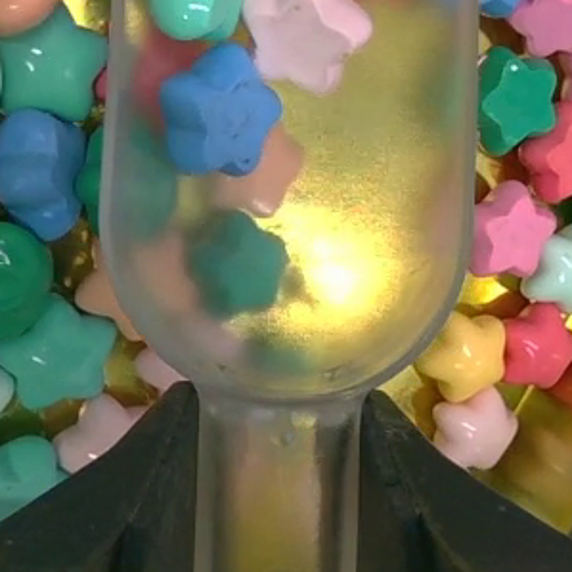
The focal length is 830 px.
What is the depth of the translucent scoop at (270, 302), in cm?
13.1
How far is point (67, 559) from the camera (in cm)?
7.4
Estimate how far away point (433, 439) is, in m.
0.217
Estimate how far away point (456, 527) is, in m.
0.085
